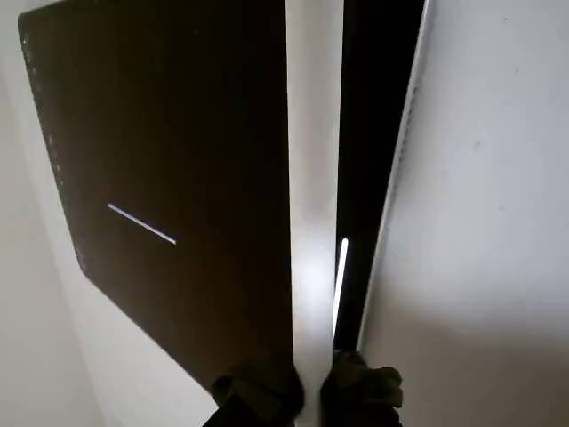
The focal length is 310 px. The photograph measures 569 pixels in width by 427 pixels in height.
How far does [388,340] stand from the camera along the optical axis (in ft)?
0.40

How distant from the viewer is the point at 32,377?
1.523ft

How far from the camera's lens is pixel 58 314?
0.45 metres

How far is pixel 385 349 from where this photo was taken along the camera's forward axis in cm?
12.3

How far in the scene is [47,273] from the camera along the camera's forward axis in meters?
0.42

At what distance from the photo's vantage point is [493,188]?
8.3cm
